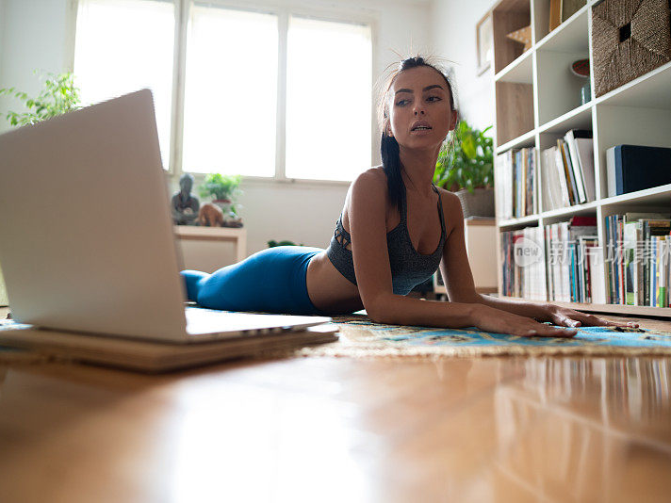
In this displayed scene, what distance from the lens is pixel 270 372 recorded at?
0.61 metres

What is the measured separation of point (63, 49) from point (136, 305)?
171 inches

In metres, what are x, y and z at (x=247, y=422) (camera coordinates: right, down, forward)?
(-0.07, 0.14, 0.40)

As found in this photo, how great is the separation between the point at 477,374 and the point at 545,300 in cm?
201

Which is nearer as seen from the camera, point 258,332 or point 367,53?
point 258,332

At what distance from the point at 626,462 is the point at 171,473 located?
278 millimetres

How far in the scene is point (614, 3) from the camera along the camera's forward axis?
1968 mm

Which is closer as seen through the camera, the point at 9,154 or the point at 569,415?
the point at 569,415

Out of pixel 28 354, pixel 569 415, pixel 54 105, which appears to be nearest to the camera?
pixel 569 415

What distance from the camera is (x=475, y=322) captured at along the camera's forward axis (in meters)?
1.01

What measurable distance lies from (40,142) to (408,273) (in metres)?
1.02

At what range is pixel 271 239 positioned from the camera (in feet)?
14.0

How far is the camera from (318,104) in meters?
4.46

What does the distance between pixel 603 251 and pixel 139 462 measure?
83.3 inches

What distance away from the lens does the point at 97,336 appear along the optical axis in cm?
73

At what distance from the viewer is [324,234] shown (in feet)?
14.3

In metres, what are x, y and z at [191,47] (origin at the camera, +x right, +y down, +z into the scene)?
(-1.23, -1.75, 4.25)

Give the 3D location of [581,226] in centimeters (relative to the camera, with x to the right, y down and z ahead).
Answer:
(112, -11, 222)

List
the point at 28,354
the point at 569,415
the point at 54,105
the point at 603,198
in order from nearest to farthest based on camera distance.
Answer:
the point at 569,415 → the point at 28,354 → the point at 603,198 → the point at 54,105

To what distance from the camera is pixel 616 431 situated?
1.21ft

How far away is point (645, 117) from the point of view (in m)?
2.10

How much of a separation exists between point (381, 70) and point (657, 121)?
2835 millimetres

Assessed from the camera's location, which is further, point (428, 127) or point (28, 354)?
point (428, 127)
